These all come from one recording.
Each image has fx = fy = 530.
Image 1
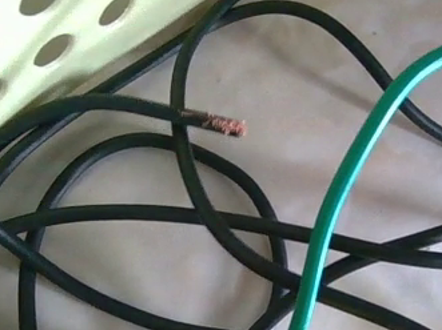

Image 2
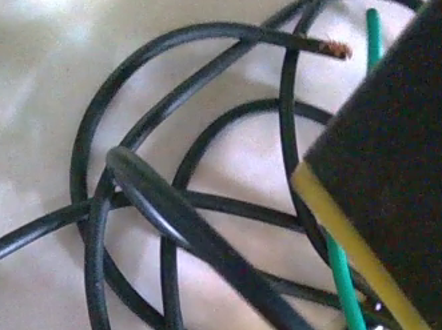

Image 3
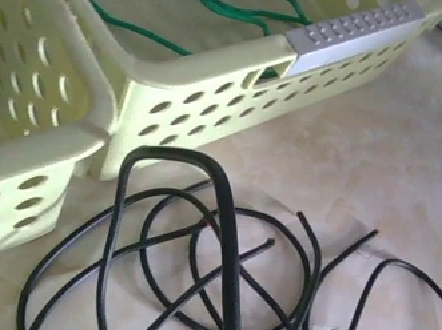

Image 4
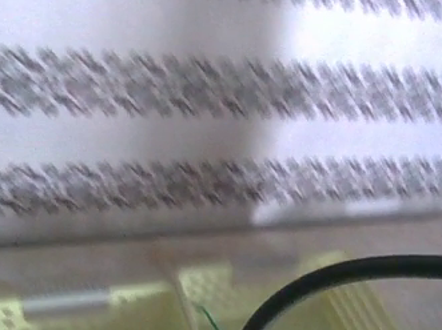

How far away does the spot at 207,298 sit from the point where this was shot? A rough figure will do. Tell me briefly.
That's 55 cm.
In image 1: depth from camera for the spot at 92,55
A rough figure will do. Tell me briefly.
The spot at 92,55 sits about 11 cm away.
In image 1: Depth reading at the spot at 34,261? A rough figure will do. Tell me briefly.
It's roughly 10 cm from the lens.
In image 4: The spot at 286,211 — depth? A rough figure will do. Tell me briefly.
About 74 cm.
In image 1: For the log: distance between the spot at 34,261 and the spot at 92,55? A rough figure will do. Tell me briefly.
Close to 4 cm.
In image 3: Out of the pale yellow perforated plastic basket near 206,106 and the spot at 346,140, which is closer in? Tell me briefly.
The pale yellow perforated plastic basket near 206,106 is nearer the lens.
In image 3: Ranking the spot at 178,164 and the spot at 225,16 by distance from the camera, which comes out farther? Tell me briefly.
The spot at 225,16, by depth.
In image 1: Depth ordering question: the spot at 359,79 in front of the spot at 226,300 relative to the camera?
no
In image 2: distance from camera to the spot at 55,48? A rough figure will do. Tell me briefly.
Looks like 11 cm.
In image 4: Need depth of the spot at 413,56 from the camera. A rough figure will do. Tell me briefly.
64 cm from the camera.
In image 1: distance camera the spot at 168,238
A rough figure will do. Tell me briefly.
About 11 cm.
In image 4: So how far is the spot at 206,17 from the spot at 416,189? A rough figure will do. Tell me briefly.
It's about 44 cm.
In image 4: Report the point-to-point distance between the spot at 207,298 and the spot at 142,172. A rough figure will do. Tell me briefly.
Roughly 17 cm in a straight line.
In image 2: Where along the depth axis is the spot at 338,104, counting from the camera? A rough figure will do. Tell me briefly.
The camera is 13 cm from the spot at 338,104.
